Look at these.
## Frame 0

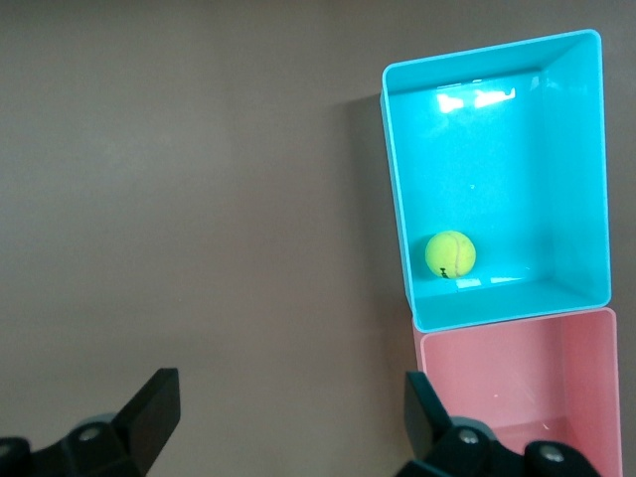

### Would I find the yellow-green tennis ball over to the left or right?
Right.

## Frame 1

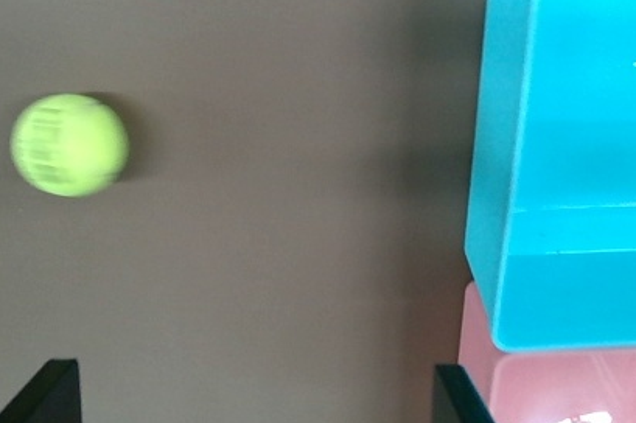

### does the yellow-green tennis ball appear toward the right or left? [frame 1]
Left.

